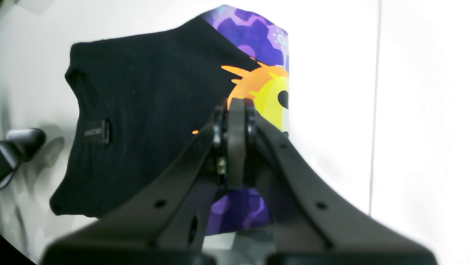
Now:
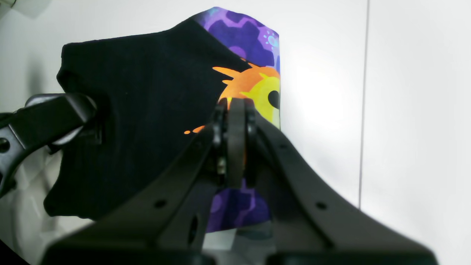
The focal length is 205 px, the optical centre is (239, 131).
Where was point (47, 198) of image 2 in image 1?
[53, 197]
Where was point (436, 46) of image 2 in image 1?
[450, 46]
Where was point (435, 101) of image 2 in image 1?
[448, 102]
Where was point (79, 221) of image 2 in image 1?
[84, 220]
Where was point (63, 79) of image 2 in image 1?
[71, 78]
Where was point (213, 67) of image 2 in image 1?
[222, 66]
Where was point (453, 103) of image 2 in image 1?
[466, 105]
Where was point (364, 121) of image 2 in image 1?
[374, 122]
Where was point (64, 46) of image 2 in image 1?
[72, 45]
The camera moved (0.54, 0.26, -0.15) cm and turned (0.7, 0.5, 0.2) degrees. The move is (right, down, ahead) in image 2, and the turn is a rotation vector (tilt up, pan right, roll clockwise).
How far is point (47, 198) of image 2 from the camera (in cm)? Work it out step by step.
Match in image 1: (53, 197)
Lens distortion: small
Corrected for the turn = (53, 197) rotated by (-0.7, -0.5, -0.2) degrees = (49, 201)
Disparity in y = 201 − 198 = 3 px, too small to triangulate
Depth by eye ≈ 26.7 cm
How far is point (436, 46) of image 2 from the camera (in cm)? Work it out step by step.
Match in image 1: (450, 46)
Lens distortion: small
Corrected for the turn = (450, 46) rotated by (-0.7, -0.5, -0.2) degrees = (445, 49)
Disparity in x = 445 − 436 = 9 px, too small to triangulate
Depth by eye ≈ 16.1 cm
